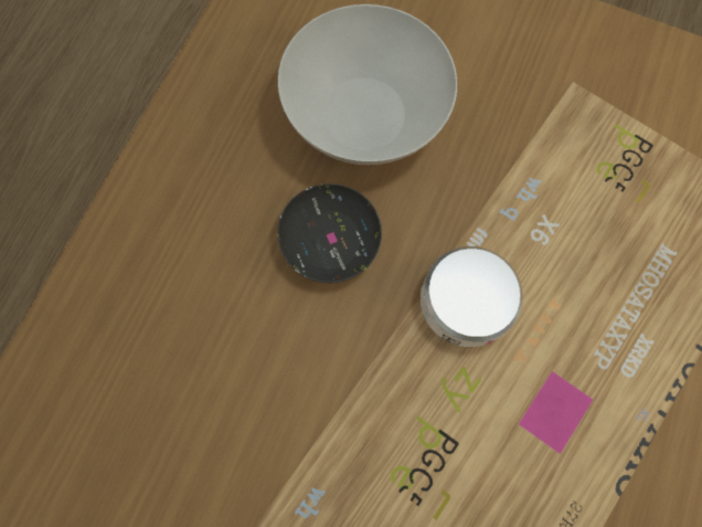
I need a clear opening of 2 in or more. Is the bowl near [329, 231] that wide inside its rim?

Yes

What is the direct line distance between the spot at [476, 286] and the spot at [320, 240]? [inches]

6 in

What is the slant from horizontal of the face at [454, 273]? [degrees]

0 deg

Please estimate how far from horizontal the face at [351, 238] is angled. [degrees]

0 deg

